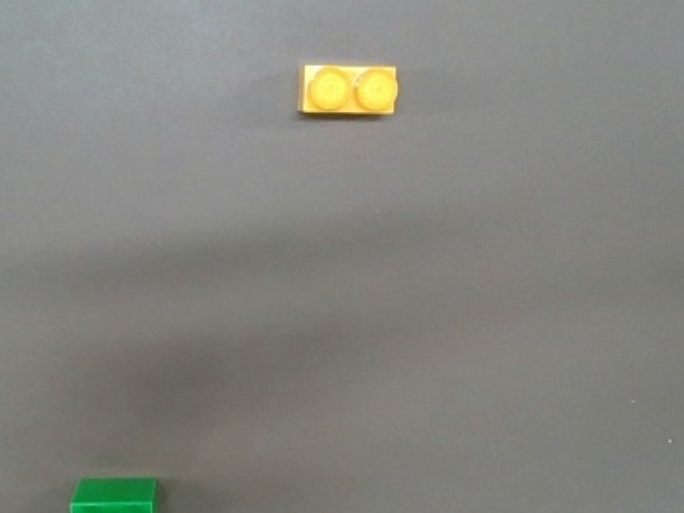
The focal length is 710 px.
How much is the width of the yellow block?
About 2.9 centimeters
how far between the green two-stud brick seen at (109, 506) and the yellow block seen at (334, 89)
About 35.2 centimeters
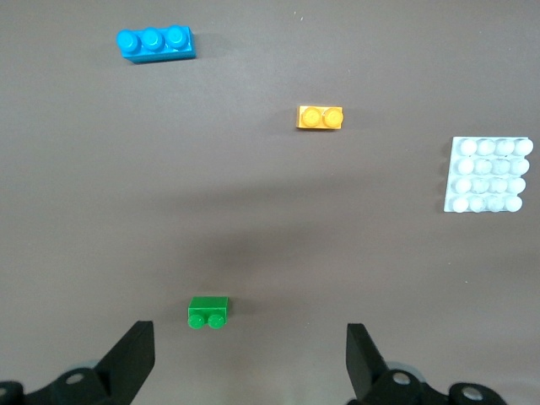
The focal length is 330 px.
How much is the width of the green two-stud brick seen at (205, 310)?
About 4.3 centimeters
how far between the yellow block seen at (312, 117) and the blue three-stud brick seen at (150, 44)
About 23.2 centimeters
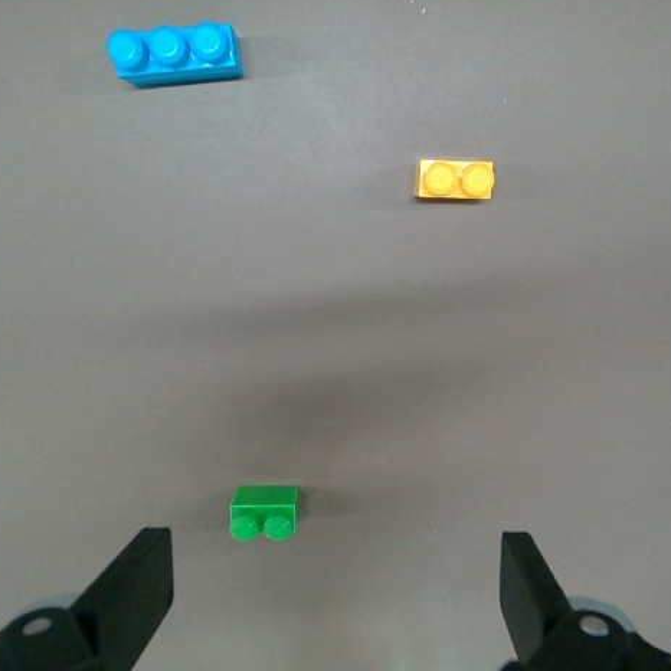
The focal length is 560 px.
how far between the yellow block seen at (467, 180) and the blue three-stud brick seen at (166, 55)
About 25.1 centimeters
